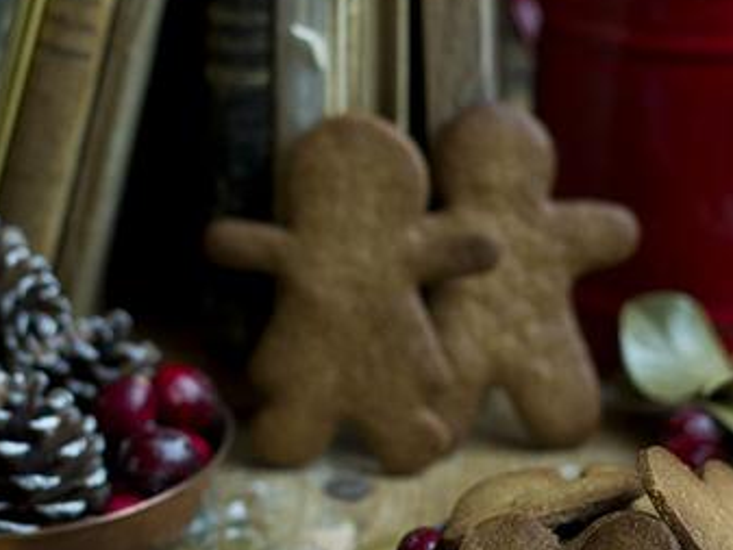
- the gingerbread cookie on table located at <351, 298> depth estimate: 83.8 cm.
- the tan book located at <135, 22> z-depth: 84.7 cm.
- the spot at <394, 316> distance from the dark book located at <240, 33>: 9.5 cm.
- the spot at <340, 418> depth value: 84.3 cm.
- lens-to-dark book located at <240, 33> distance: 85.6 cm.
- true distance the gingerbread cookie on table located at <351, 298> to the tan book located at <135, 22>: 10.1 cm.
